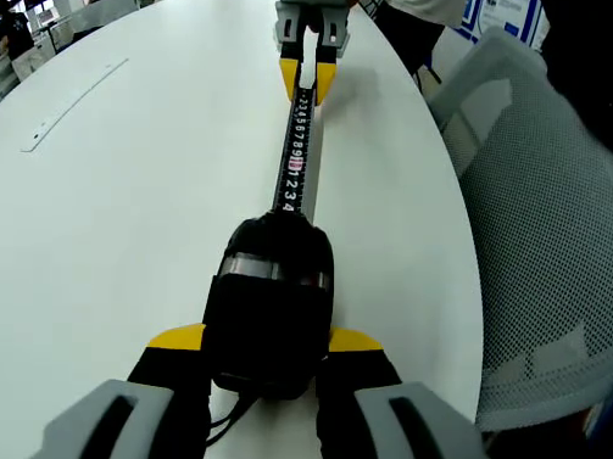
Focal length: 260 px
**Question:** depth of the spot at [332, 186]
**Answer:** roughly 224 mm

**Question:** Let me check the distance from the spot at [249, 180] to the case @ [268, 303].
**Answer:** roughly 146 mm

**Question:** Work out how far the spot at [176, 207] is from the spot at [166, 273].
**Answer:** roughly 58 mm

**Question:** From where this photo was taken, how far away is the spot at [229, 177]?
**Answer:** roughly 215 mm

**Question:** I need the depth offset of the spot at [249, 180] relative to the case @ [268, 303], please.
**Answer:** roughly 123 mm

